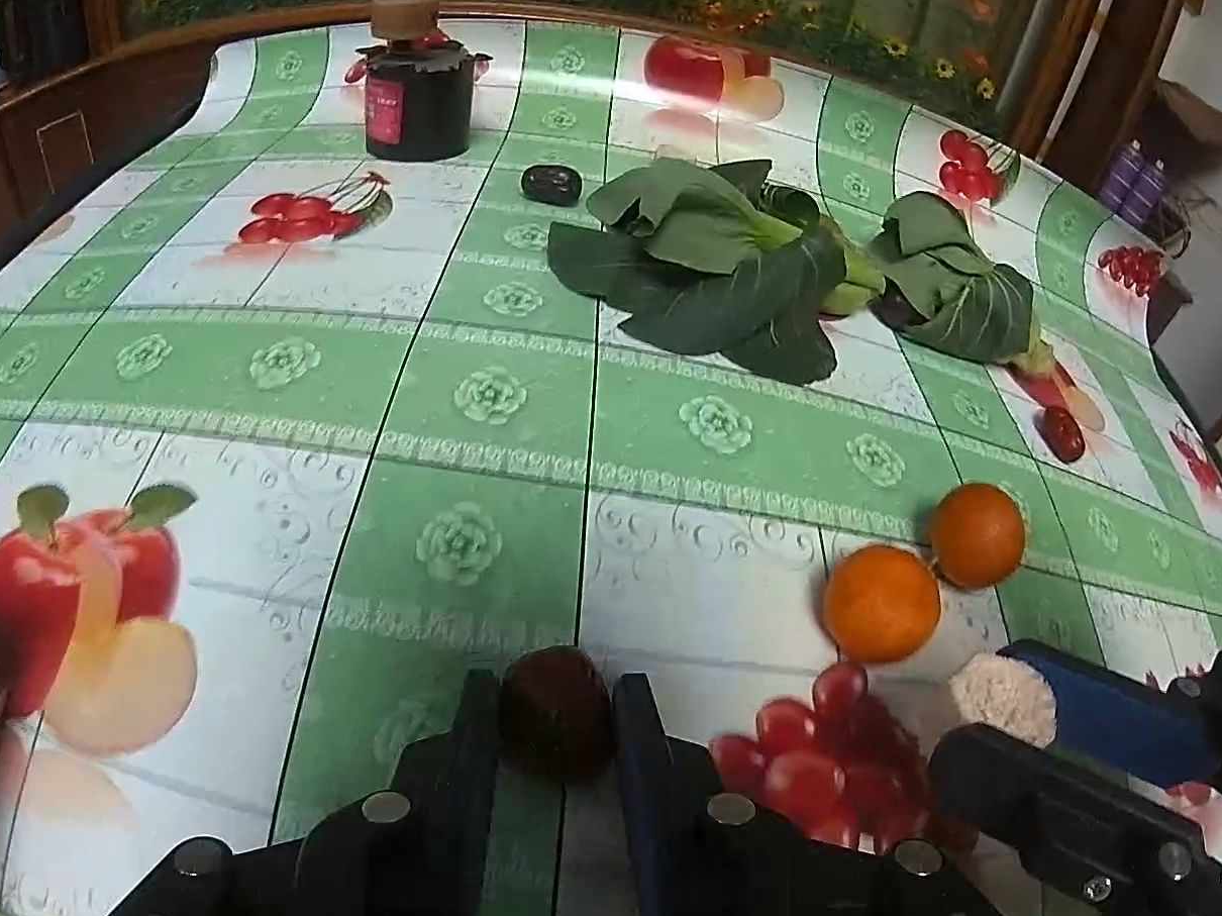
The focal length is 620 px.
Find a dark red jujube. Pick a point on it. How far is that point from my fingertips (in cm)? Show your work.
Where the fingertips would meet: pixel (552, 708), depth ≈ 13.1 cm
Dark red jujube: pixel (557, 726), depth ≈ 11.6 cm
Forward = object depth − fingertip depth = 11.6 − 13.1 = -1.5 cm
Right of the fingertips ≈ 0.1 cm
Down from the fingertips ≈ 0.0 cm
Distance = √(forward² + right² + down²) = √((-1.5)² + 0.1² + 0.0²) = 1.5 cm
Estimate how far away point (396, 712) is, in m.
0.13
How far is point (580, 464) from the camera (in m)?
0.17
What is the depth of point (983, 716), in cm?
8.8
